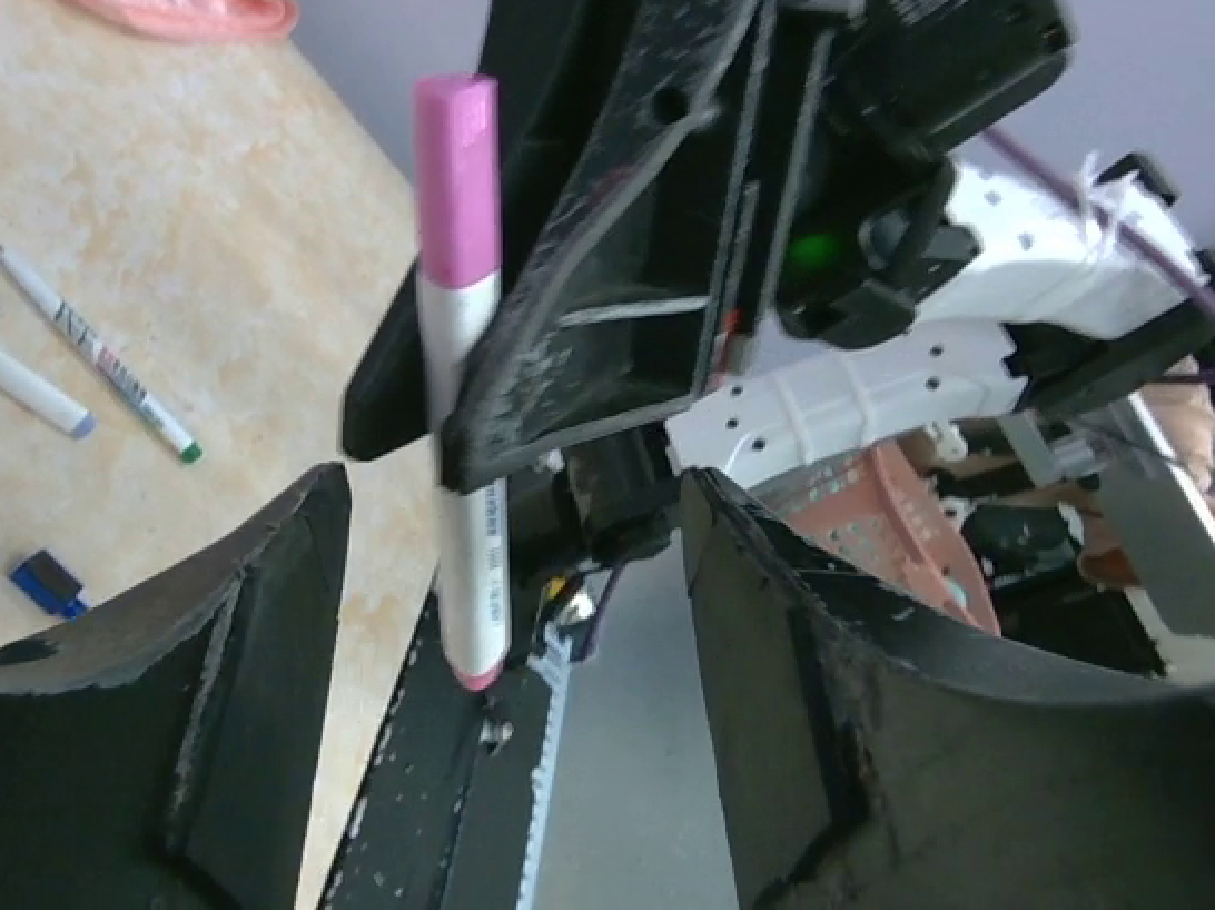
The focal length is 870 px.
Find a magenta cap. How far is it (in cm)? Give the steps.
Pixel: (455, 107)
Edge pixels: (457, 76), (457, 288)
Apparent size = 288 - 76 = 212 px
Physical size ≈ 3.1 cm
Depth = focal length · physical size / apparent size = 870 · 3.1 / 212 = 12.7 cm
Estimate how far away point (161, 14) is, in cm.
56.2
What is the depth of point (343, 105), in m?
0.713
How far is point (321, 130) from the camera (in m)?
0.665
